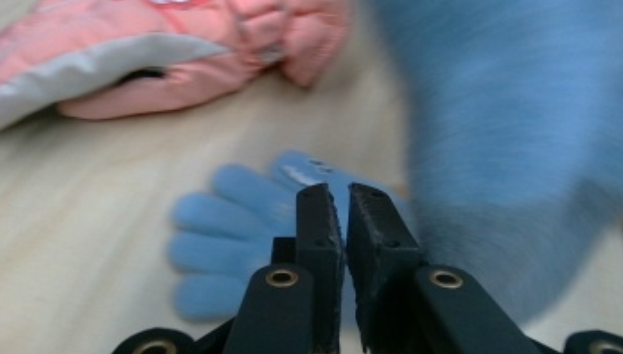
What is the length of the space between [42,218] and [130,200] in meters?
0.038

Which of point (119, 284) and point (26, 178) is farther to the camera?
point (26, 178)

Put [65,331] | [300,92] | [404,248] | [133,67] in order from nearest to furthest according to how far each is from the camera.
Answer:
1. [404,248]
2. [65,331]
3. [133,67]
4. [300,92]

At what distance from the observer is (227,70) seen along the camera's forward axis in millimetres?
204

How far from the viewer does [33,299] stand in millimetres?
152

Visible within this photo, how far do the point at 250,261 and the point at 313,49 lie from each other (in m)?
0.116

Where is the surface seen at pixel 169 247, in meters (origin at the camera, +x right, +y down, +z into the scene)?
(-0.063, 0.031, 0.170)

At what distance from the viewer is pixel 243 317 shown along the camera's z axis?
0.064m

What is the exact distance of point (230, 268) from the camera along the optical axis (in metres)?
0.163

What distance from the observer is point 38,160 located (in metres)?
0.191

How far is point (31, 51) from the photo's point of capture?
0.544 feet

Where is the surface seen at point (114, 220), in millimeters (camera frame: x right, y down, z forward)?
(-90, 20, 175)

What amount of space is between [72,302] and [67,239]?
30mm

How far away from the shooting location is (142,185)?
0.613 ft

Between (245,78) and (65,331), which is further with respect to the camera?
(245,78)

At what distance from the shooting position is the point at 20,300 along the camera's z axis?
152mm

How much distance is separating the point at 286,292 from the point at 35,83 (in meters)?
0.157

